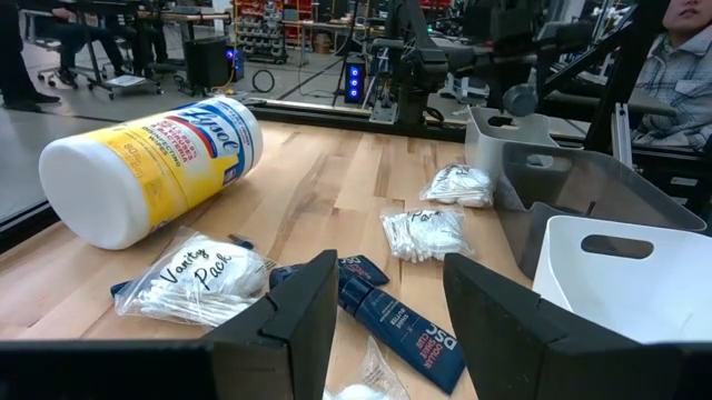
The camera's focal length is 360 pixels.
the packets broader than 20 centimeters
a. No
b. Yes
a.
